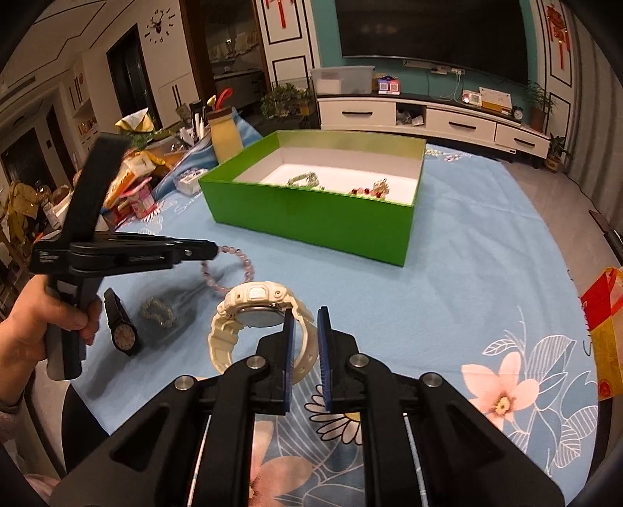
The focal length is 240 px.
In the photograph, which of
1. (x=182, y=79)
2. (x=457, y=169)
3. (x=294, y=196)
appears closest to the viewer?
(x=294, y=196)

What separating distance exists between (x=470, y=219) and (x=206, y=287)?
1.126ft

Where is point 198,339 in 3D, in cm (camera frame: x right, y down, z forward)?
(-10.4, 8.1, 20.0)

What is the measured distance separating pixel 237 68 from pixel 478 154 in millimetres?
3848

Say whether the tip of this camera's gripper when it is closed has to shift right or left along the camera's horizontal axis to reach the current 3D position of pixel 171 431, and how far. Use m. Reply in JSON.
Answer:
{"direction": "left", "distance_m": 0.035}

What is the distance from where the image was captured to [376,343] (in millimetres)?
179

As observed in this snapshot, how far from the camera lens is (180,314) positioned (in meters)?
0.223

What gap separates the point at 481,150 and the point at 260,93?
3314 mm

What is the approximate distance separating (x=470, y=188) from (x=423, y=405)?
1.280 feet

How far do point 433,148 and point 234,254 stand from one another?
48.6 cm

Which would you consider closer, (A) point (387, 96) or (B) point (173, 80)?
(A) point (387, 96)

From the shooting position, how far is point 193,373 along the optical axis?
0.175 metres

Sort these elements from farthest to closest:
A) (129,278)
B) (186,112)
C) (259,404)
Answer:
(186,112) > (129,278) > (259,404)

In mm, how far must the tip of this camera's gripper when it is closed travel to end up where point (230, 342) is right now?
52

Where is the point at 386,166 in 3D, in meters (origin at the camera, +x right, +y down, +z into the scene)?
(0.129, -0.144, 0.361)

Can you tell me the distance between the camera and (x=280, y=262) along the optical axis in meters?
0.260

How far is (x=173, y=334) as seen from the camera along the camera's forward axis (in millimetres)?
206

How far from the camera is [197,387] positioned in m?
0.061

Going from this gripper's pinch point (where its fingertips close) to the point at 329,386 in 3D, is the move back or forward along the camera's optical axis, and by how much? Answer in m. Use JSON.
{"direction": "back", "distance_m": 0.062}

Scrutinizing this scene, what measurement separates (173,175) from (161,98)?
2.902 metres

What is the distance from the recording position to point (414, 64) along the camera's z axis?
1356mm

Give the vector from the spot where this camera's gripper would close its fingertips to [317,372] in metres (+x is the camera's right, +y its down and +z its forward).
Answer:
(0.006, 0.054, 0.039)

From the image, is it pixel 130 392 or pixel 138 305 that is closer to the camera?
pixel 130 392

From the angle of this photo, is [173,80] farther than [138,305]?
Yes

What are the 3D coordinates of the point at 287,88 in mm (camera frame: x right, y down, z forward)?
(-174, -1379, 1658)

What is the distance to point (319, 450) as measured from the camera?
123 mm

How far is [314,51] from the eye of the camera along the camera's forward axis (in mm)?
1501
